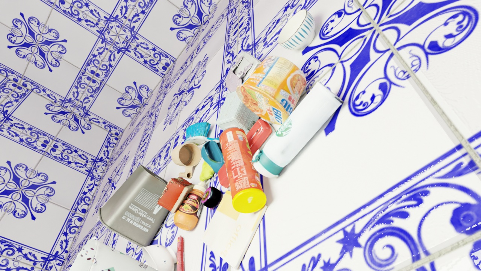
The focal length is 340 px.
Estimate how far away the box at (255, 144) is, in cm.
90.5
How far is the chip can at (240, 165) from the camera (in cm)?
78.7
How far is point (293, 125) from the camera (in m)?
0.69
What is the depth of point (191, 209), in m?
0.96
